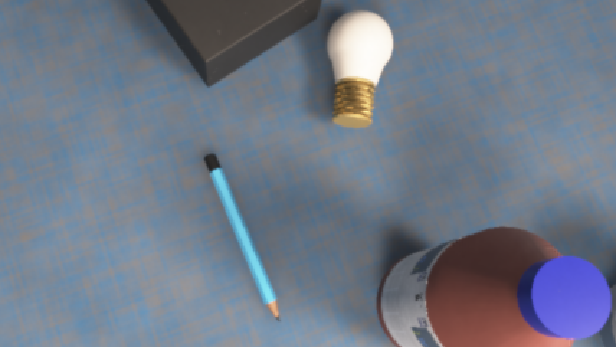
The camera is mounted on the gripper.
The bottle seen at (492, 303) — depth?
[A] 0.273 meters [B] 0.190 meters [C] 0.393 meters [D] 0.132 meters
A
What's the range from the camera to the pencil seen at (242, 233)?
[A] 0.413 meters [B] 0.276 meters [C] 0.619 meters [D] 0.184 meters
A
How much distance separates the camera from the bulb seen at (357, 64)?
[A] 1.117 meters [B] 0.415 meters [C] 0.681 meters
B
